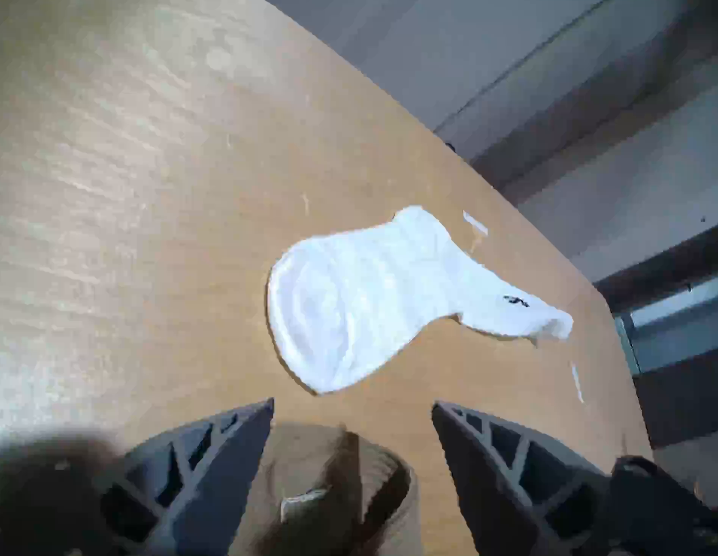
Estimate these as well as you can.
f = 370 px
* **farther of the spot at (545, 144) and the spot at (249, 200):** the spot at (545, 144)
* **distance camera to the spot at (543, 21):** 1.3 m
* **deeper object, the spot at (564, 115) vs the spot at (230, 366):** the spot at (564, 115)
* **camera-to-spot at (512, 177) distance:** 2.3 m
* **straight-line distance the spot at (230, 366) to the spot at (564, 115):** 2.3 m
